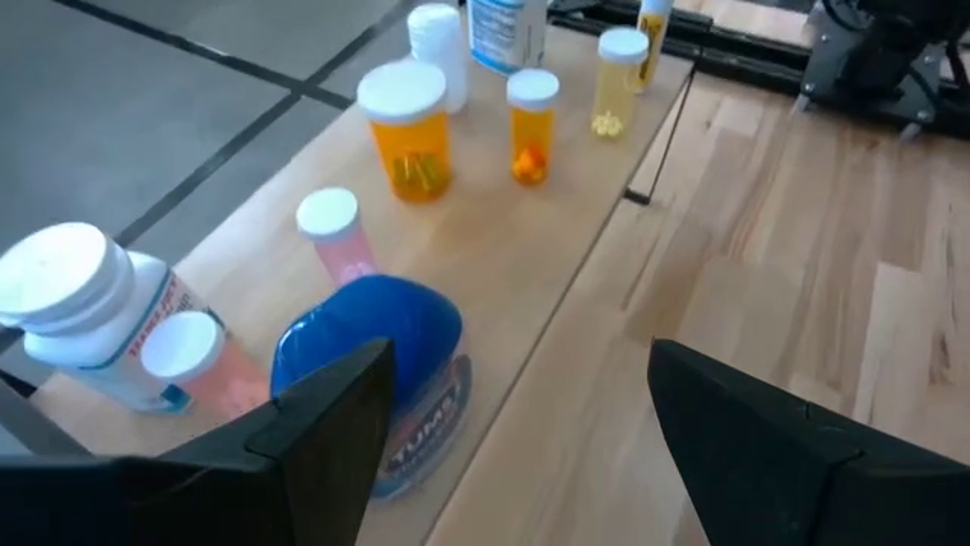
Prompt: If the two vertical halves of the frame changed places, would the white bottle @ (76, 311) be found to the left of the centre line?
Response: no

Prompt: Which half of a non-mirrored copy of this photo contains the white bottle @ (76, 311), left or right?
Response: left

Prompt: With the camera's rightward direction counted as positive, is the sideways correction the gripper needs to line up with the white-capped orange bottle @ (409, 129) negative or positive?
Response: negative

Prompt: Suppose a cable pulls the white-capped orange bottle @ (409, 129) and the blue-capped bottle @ (397, 316) toward the lens at the same speed. Does the blue-capped bottle @ (397, 316) arrive first?
Response: yes

